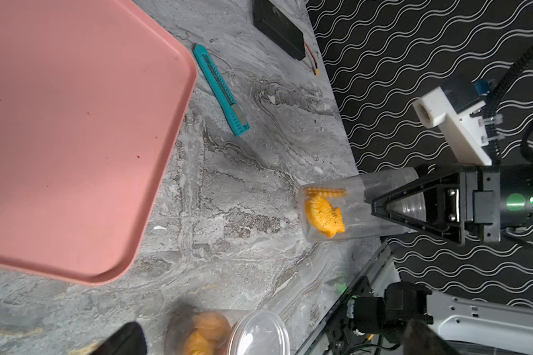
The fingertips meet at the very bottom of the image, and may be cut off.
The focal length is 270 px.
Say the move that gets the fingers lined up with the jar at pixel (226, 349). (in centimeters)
Left 4.4 centimetres; down 14.2 centimetres
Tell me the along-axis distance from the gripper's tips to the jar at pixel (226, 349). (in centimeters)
9.1 centimetres
